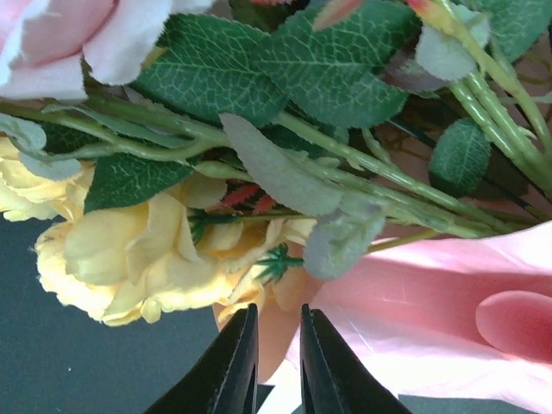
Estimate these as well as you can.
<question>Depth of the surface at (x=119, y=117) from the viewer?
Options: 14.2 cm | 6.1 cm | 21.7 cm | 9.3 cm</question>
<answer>9.3 cm</answer>
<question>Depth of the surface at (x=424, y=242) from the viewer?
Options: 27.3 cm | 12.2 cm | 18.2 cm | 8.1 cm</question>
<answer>12.2 cm</answer>
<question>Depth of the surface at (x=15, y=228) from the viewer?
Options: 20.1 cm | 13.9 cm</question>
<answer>20.1 cm</answer>
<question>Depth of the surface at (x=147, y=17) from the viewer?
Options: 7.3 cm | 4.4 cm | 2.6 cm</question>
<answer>7.3 cm</answer>
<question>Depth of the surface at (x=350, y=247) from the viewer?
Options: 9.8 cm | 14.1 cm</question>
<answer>9.8 cm</answer>
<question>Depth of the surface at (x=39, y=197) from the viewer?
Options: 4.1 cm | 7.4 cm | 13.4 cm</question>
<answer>13.4 cm</answer>
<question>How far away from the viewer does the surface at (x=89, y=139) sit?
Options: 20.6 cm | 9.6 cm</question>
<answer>9.6 cm</answer>
